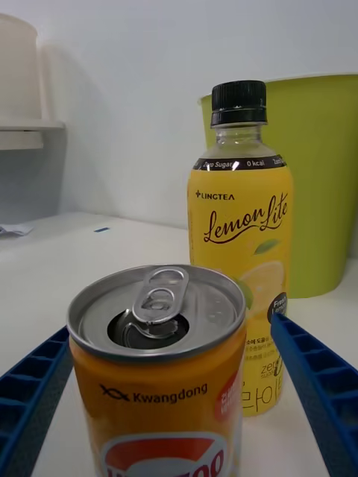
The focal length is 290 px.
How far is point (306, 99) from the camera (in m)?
0.25
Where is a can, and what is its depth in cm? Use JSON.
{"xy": [160, 373], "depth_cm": 6.4}
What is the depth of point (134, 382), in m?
0.07
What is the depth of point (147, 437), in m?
0.07
